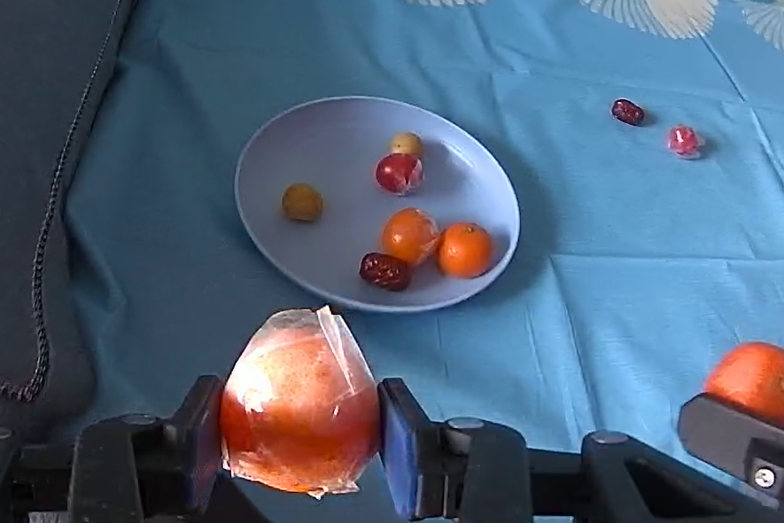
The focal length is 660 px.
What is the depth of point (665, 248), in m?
0.466
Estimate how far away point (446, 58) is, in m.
0.598
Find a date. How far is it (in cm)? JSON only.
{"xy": [625, 110], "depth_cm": 55.3}
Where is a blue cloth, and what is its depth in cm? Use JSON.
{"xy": [720, 279], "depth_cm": 44.8}
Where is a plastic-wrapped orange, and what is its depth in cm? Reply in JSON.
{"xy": [298, 410], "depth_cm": 12.8}
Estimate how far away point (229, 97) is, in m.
0.530
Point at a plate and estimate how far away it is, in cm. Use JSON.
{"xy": [274, 137], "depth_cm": 47.6}
